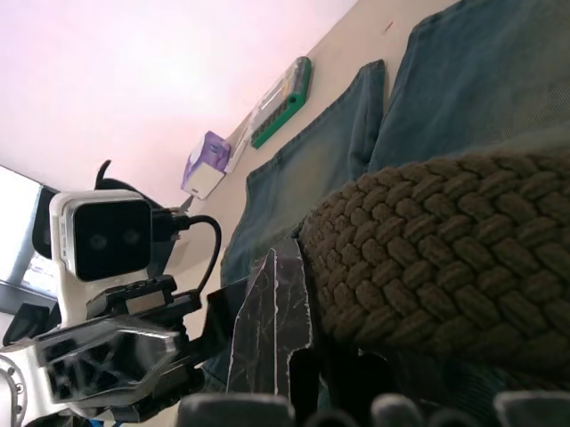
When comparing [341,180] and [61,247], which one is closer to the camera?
[61,247]

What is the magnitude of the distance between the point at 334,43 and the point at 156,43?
0.531 metres

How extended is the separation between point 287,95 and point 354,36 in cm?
13.3

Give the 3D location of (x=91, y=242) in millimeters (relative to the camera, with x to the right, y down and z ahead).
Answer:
(-96, 15, 173)

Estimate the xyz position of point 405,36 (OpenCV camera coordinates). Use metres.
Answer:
(0.125, -0.183, 0.361)

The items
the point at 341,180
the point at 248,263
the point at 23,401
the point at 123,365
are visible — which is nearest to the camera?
the point at 123,365

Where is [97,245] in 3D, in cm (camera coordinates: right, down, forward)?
(-9.4, 1.7, 17.5)

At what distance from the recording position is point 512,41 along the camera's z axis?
8.80 inches

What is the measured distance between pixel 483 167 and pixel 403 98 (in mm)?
253

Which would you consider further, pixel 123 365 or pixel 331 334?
pixel 123 365

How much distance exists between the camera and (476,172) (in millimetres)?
62

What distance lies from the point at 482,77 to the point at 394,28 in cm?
19.6

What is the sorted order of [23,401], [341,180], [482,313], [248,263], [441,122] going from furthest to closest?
1. [248,263]
2. [341,180]
3. [441,122]
4. [23,401]
5. [482,313]

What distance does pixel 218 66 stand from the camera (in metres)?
0.882

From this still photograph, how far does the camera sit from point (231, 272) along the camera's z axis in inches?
17.99

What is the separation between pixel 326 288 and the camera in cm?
6.6

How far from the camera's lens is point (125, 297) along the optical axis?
0.162 meters

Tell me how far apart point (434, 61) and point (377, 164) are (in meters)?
0.097

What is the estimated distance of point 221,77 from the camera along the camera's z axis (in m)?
0.916

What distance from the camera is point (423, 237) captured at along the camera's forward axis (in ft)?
0.198

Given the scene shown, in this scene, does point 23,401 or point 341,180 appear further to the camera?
point 341,180

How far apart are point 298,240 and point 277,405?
0.042 meters

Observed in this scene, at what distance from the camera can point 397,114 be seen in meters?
0.287
